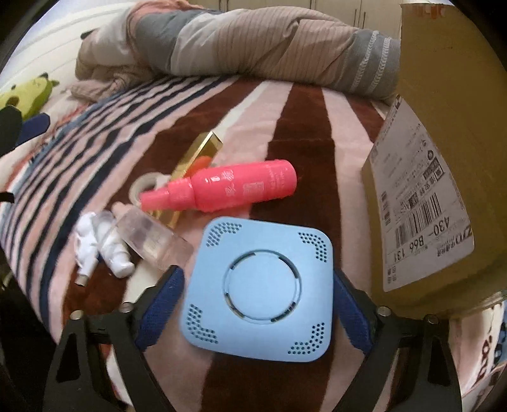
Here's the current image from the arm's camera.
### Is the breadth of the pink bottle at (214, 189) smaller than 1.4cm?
No.

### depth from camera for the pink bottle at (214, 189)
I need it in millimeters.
133

